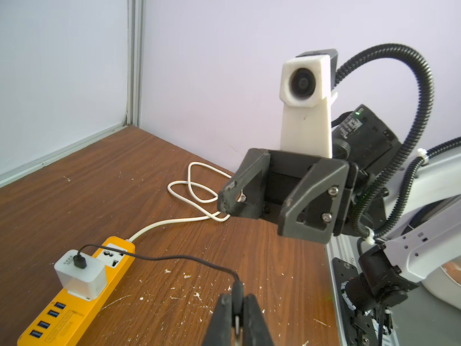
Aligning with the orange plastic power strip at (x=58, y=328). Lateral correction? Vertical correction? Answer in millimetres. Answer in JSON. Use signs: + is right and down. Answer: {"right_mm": -216, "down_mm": 161}
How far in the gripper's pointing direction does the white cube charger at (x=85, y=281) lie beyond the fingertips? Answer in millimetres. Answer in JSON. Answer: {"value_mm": 101}
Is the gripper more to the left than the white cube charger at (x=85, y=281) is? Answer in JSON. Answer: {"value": false}
